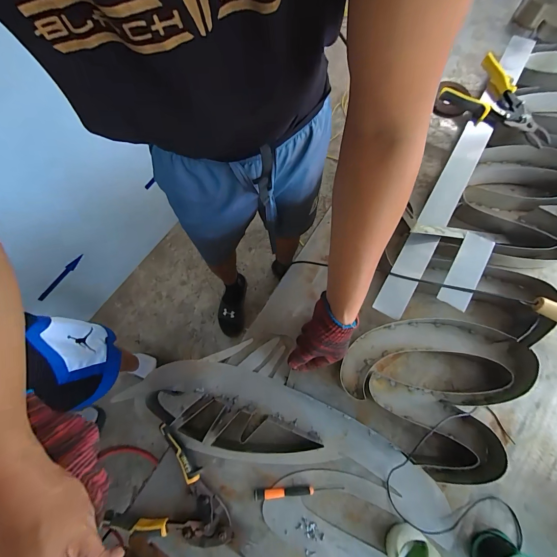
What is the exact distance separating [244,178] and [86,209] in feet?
2.66

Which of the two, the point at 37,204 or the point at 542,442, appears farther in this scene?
the point at 37,204

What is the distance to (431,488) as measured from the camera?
0.47 metres

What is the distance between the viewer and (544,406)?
51.4 cm

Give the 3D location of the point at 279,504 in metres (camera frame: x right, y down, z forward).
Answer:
(0.001, 0.372, 0.476)

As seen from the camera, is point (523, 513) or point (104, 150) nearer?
point (523, 513)

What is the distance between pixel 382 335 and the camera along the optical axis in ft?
1.78

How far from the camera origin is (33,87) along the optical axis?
2.613 feet

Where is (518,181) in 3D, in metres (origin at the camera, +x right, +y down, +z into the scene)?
(0.522, -0.211, 0.629)

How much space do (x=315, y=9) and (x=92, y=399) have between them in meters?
0.88

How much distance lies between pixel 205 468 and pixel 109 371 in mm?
435

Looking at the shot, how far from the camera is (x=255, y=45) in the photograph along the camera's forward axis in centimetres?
24.5

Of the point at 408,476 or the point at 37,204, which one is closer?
the point at 408,476

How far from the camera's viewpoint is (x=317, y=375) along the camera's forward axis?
1.750 feet

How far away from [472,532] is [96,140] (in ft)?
4.60

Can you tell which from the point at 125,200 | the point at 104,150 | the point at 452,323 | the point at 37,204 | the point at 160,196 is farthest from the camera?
the point at 160,196

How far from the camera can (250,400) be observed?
0.52 metres

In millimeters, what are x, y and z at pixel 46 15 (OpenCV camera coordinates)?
(-156, -177, 195)

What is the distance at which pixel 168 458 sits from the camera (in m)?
0.50

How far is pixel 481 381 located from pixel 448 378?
50mm

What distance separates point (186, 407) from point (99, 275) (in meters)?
0.88

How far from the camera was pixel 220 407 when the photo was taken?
0.52 metres

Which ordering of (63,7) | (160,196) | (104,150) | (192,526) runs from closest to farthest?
(63,7) → (192,526) → (104,150) → (160,196)
